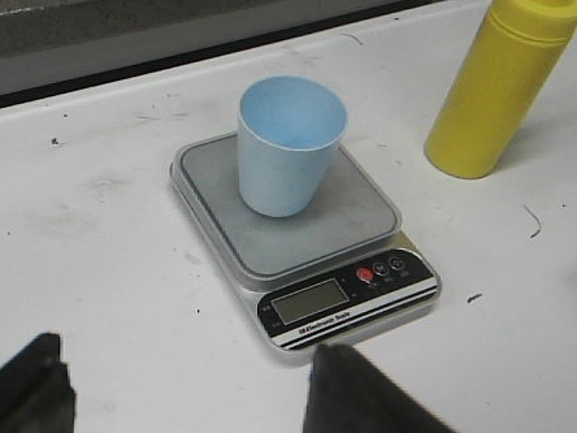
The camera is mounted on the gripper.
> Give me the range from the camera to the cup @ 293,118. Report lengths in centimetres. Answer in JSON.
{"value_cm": 46.9}
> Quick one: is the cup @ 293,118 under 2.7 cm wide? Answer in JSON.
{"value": false}
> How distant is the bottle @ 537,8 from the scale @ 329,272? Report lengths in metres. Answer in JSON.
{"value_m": 0.235}
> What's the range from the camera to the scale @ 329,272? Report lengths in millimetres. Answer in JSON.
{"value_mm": 472}
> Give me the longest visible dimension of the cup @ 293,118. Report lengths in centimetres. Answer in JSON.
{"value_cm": 10.0}
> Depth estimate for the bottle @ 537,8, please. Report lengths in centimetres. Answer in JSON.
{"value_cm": 45.2}
